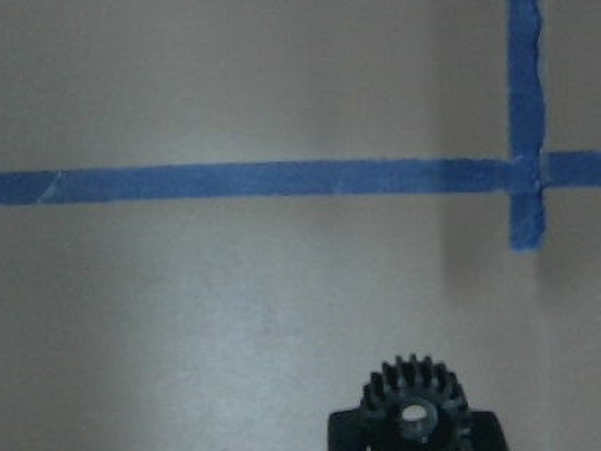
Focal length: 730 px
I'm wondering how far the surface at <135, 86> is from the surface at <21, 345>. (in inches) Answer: 3.5 in
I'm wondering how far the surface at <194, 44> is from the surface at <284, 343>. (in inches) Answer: 3.6 in
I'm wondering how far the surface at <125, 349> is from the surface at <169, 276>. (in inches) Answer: 1.1 in
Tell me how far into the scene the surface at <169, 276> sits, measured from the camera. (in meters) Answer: 0.221 m
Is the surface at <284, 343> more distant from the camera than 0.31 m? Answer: nope
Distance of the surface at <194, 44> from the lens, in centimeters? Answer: 20.7 cm
